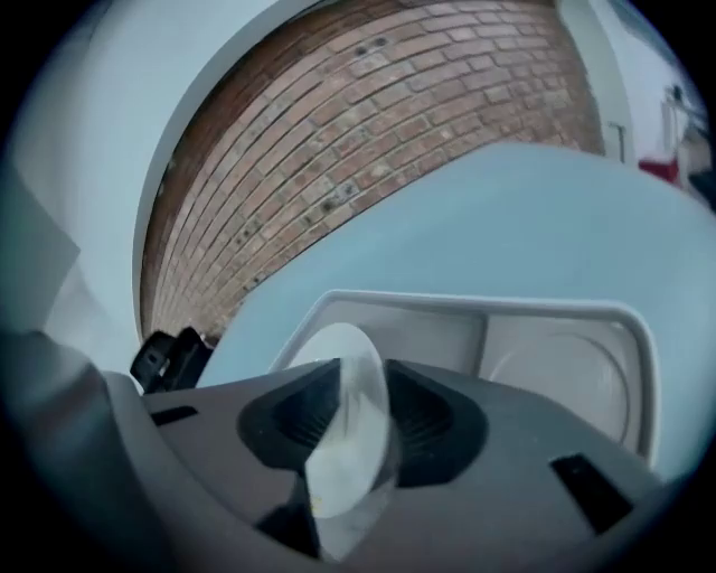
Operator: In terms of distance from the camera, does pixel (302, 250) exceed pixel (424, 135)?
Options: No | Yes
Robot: Yes
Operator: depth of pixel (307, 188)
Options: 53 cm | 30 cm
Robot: 53 cm
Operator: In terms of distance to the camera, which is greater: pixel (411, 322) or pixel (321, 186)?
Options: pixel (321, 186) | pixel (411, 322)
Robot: pixel (321, 186)
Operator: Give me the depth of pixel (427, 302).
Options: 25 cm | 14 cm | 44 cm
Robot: 14 cm
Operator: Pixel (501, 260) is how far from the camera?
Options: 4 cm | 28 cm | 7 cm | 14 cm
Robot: 14 cm
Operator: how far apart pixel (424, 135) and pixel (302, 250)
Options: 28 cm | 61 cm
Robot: 61 cm
